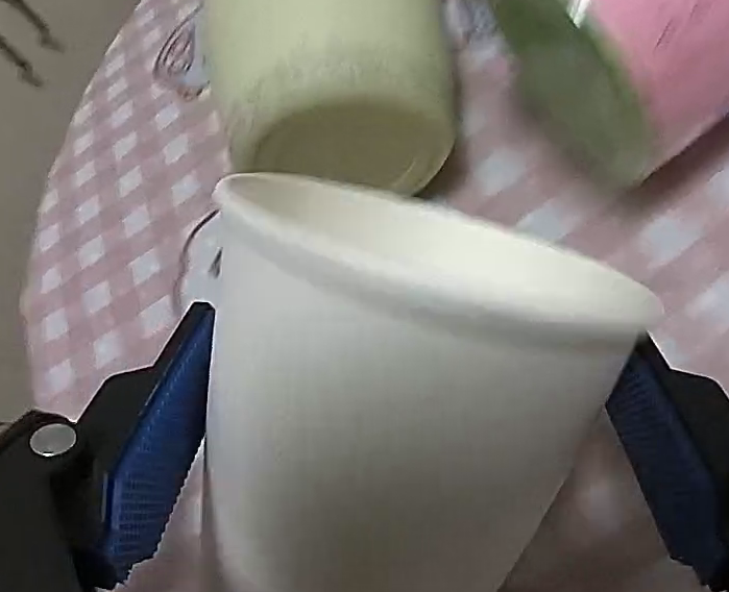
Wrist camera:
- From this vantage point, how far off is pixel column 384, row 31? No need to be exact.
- roughly 15 centimeters
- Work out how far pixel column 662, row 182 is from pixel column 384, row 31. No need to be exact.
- roughly 9 centimeters
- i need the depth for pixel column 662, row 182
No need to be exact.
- roughly 16 centimeters
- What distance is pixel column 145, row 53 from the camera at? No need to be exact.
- roughly 30 centimeters
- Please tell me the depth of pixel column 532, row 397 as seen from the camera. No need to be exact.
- roughly 8 centimeters
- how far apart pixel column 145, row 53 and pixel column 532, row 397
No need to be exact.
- roughly 29 centimeters
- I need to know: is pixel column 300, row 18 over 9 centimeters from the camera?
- yep
